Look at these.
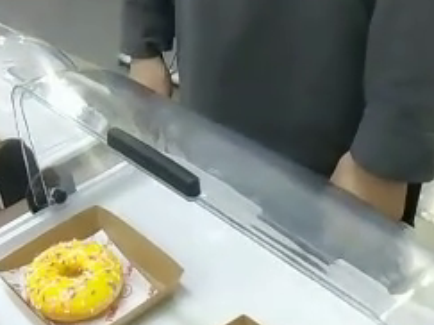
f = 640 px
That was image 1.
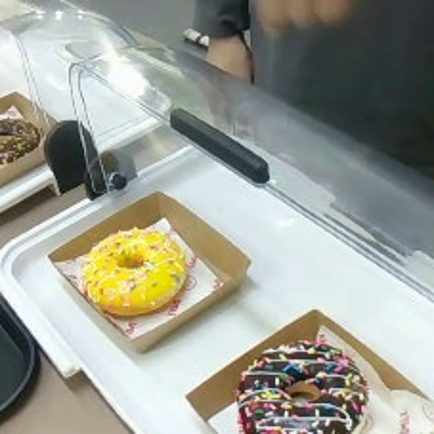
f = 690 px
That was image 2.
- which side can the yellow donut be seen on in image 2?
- left
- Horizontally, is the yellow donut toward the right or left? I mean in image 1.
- left
